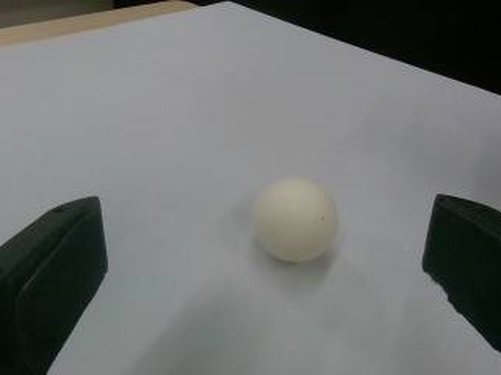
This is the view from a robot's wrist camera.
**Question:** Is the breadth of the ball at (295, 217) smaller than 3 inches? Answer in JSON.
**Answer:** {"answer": true}

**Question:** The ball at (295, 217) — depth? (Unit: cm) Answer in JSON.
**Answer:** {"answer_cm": 14.6}

